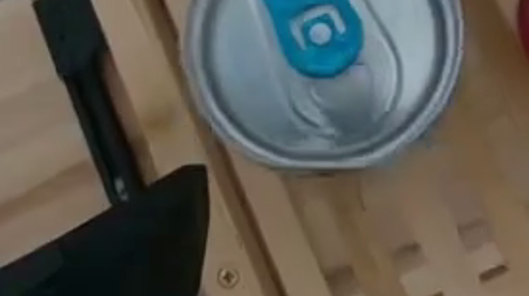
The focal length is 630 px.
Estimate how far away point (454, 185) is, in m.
0.243
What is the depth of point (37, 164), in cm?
42.6
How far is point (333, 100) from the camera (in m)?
0.115
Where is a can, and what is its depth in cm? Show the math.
Location: (324, 27)
Edge pixels: (185, 34), (462, 34)
Apparent size = 462 - 185 = 277 px
True size ≈ 5.3 cm
Depth = focal length · true size / apparent size = 630 · 5.3 / 277 = 12.1 cm
